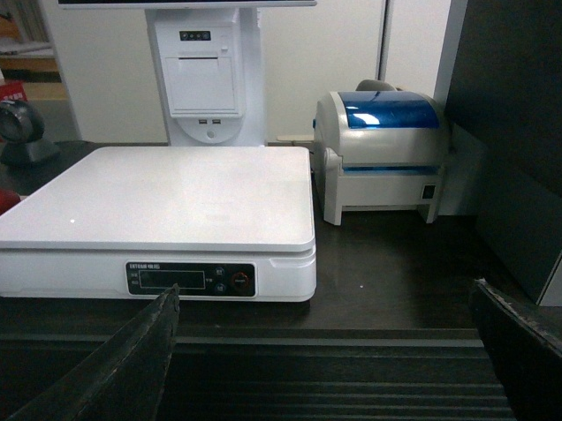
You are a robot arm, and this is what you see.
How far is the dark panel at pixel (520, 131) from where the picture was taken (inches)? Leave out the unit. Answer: 12.8
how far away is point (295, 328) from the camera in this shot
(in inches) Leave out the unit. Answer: 14.5
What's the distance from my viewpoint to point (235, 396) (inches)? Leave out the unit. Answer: 16.3
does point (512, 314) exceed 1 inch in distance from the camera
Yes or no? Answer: yes
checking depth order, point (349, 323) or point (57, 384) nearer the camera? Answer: point (57, 384)
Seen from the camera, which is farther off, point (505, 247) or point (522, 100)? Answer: point (505, 247)
